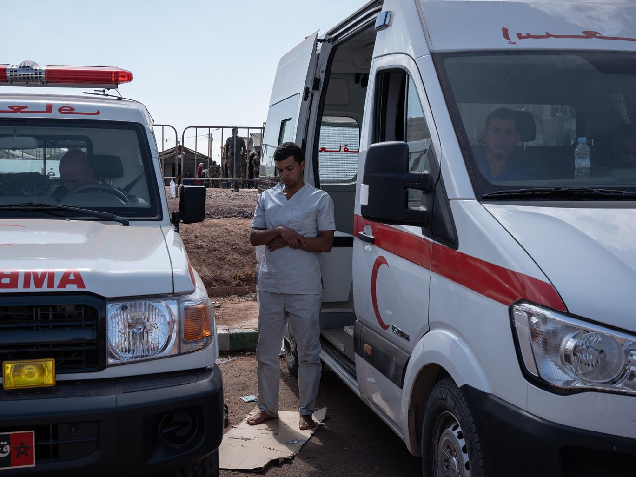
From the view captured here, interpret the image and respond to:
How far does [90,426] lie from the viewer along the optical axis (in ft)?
8.82

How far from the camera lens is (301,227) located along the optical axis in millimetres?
4943

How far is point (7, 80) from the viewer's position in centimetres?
529

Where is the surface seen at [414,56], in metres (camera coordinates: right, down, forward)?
(0.50, -0.94, 3.74)

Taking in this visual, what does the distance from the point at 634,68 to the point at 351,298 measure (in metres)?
2.90

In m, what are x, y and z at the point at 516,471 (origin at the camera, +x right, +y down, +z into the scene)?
(0.70, 0.82, 2.57)

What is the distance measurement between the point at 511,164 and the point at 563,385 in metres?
1.17

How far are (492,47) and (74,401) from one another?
2552 mm

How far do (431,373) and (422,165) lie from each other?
1.03m

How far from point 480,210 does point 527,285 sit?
0.49 metres

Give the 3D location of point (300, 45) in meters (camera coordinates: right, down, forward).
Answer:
(-0.16, -1.74, 6.47)

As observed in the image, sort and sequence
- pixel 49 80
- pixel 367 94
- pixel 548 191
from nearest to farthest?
1. pixel 548 191
2. pixel 367 94
3. pixel 49 80

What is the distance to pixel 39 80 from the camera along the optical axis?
5277 millimetres

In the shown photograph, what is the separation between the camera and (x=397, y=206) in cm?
334

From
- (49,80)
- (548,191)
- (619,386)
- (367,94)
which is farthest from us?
(49,80)

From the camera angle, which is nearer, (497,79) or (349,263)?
(497,79)

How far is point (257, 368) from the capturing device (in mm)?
5309

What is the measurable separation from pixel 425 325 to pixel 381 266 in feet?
2.36

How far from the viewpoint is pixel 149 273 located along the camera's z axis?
2.94m

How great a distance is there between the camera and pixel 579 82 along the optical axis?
356 cm

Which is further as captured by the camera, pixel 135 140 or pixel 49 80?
pixel 49 80

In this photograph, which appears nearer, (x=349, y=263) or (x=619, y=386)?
(x=619, y=386)

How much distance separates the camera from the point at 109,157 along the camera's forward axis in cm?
433
